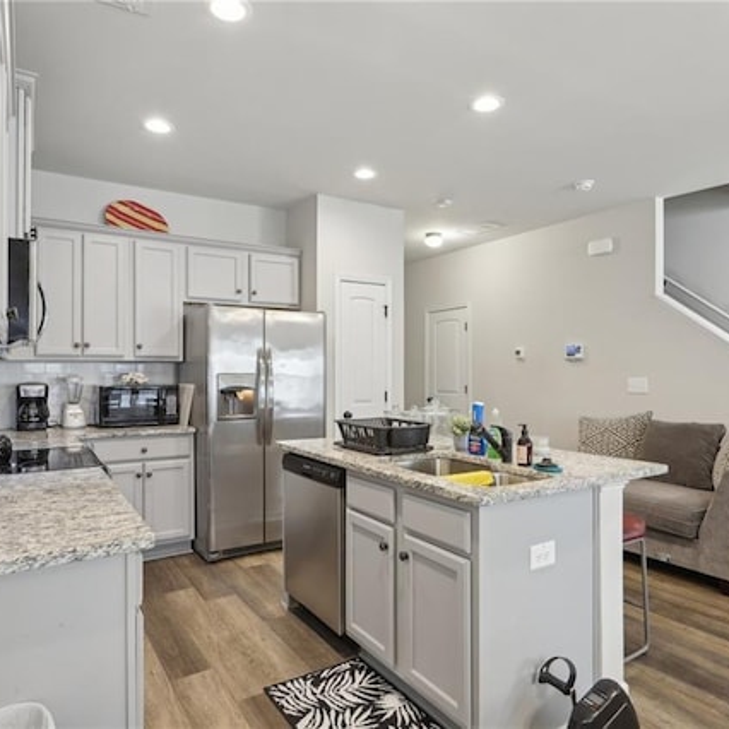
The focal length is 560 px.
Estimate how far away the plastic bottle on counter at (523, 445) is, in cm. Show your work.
Edge pixels: (524, 424), (523, 466)
Real size: about 17.6 cm
Size in the image = sqrt((524 - 523)^2 + (466 - 424)^2) = 42 px
Depth = focal length * real size / size in the image = 560 * 17.6 / 42 = 234.7 cm
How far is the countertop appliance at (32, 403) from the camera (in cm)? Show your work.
Edge pixels: (32, 382), (32, 430)
Real size: about 33.2 cm
Size in the image = 430 - 382 = 48 px
Depth = focal length * real size / size in the image = 560 * 33.2 / 48 = 387.3 cm
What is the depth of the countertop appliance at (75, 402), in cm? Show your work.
Edge pixels: (73, 376), (73, 428)
Real size: about 37.1 cm
Size in the image = 428 - 376 = 52 px
Depth = focal length * real size / size in the image = 560 * 37.1 / 52 = 399.5 cm
